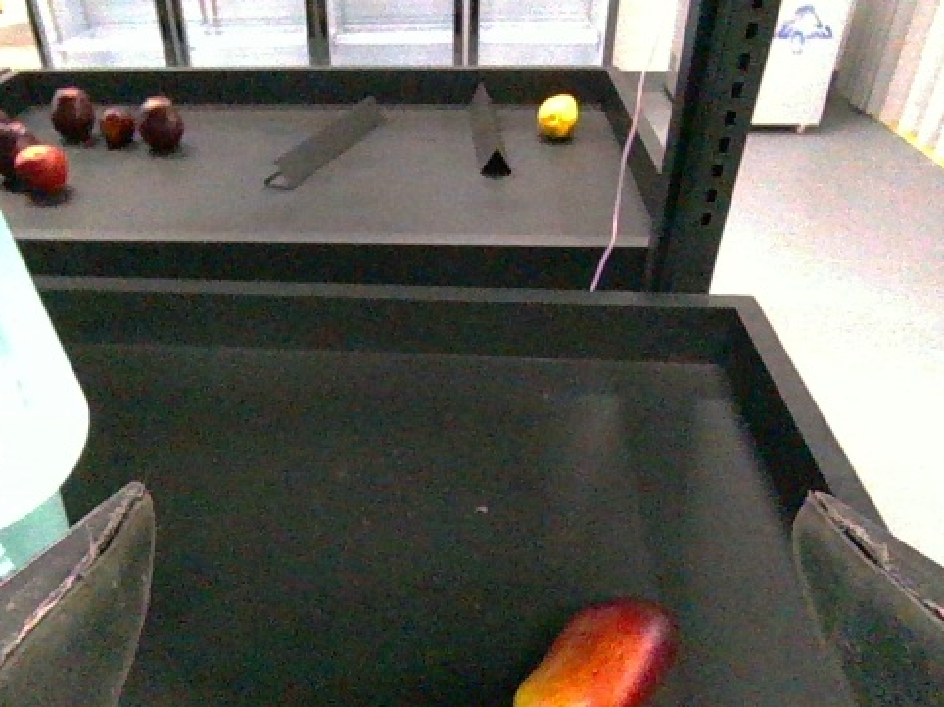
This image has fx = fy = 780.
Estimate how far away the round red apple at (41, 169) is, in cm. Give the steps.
Physical span ≈ 7.5 cm
Edges: (14, 169), (67, 169)
Span in pixels = 67 − 14 = 53 px
Distance from the camera = focal length × physical span / span in pixels = 780 × 7.5 / 53 = 110.4 cm
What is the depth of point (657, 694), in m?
0.495
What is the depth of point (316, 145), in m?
1.276
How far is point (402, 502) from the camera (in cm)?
64.9
